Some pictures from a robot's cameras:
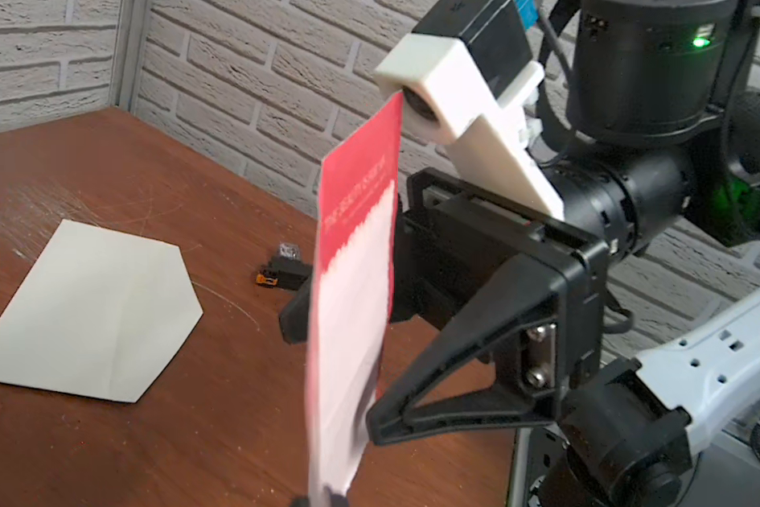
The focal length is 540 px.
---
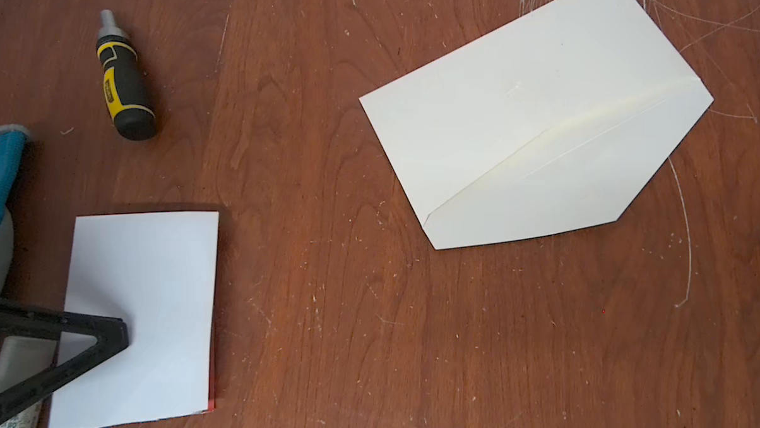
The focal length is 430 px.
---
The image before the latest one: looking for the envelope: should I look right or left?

Left.

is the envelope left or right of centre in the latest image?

Right.

